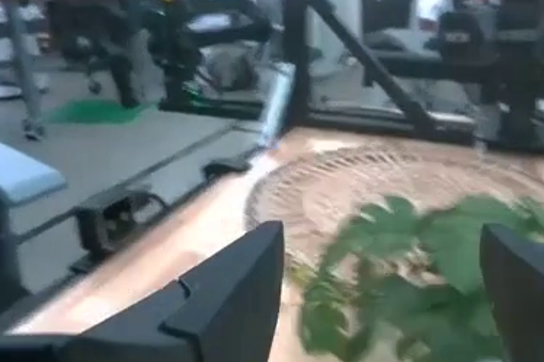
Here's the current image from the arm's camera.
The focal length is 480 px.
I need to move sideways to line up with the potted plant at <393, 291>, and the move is 1.7 centimetres right.
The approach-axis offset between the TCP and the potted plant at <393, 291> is 11.0 centimetres.
